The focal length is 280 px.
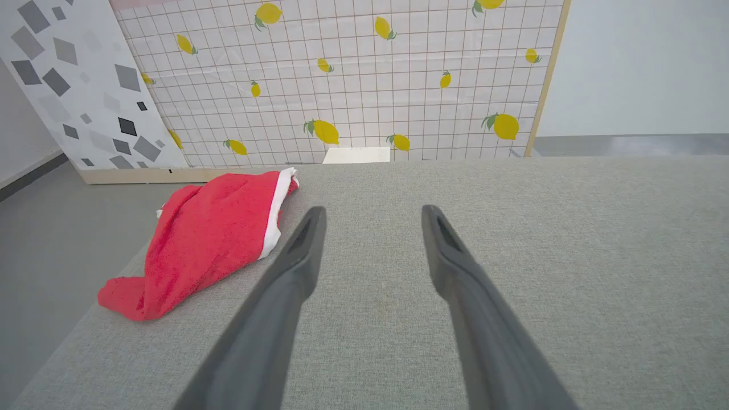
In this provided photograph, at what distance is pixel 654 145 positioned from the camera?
1.06 meters

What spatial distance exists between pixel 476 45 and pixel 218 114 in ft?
2.77

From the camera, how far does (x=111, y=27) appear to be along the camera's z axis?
797 mm

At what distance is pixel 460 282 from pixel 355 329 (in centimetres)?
17.5

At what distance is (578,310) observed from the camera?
0.22 metres

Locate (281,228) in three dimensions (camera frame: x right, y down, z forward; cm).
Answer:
(-9.8, 4.2, 33.1)

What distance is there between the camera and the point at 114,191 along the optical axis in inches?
46.25

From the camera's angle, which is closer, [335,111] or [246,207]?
[246,207]

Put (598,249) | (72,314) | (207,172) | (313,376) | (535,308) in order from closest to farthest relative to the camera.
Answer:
(313,376)
(535,308)
(598,249)
(72,314)
(207,172)

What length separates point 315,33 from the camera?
775mm

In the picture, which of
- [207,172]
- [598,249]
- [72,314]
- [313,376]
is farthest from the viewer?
[207,172]

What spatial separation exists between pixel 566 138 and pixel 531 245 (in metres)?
1.06

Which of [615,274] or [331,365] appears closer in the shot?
[331,365]

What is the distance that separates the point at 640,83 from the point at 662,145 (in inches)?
12.54

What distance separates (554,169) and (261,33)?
80.8 centimetres

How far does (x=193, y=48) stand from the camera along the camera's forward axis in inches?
32.37

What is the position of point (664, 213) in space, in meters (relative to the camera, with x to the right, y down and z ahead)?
(0.338, 0.023, 0.297)

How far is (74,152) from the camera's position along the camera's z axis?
1118mm

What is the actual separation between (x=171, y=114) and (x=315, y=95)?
1.754ft

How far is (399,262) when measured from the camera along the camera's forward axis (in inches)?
10.71

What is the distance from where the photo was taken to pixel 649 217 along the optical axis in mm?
294

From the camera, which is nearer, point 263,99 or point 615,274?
point 615,274

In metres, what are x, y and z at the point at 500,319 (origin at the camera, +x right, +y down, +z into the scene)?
(0.032, 0.029, 0.063)
